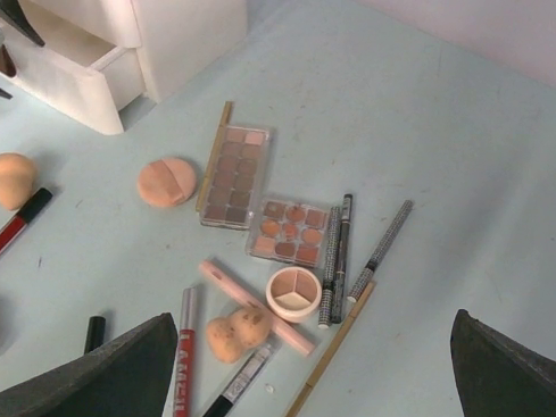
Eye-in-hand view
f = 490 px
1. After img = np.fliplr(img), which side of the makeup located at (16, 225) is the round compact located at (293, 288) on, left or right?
Left.
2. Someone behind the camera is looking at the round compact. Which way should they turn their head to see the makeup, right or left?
Left.
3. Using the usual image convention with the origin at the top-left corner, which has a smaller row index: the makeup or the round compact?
The makeup.
